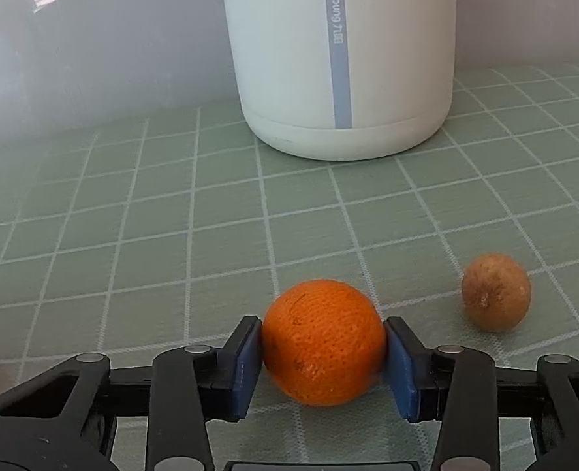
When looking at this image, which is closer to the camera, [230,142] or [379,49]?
[379,49]

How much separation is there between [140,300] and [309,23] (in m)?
0.14

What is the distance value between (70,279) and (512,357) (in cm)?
18.5

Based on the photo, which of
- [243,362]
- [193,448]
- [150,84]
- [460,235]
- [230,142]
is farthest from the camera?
[150,84]

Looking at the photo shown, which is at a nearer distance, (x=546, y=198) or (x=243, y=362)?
(x=243, y=362)

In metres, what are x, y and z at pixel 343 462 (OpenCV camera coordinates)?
(0.015, 0.067, 0.133)

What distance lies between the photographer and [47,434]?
6.6 cm

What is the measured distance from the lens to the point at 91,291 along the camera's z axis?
7.90 inches

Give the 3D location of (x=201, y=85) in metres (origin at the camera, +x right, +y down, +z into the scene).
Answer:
(-0.065, -0.107, 0.338)

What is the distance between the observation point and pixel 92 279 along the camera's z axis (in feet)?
0.68

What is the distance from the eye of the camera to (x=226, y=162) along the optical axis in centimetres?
26.7

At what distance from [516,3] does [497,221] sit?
0.719ft

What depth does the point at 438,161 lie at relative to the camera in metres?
0.24

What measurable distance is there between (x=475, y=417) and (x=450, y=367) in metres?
0.03

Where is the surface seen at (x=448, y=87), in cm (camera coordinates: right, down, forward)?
(8.7, -8.1, 24.9)

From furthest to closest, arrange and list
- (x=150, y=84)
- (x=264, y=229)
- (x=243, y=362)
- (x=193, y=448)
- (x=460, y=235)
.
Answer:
(x=150, y=84)
(x=264, y=229)
(x=460, y=235)
(x=243, y=362)
(x=193, y=448)

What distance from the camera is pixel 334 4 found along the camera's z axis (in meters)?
0.19

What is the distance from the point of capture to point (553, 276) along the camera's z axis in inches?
6.83

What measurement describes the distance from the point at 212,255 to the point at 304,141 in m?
0.08

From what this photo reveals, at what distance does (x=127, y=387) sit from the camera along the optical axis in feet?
0.30

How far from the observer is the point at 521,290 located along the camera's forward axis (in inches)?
5.77

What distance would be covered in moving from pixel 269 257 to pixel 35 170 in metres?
0.19
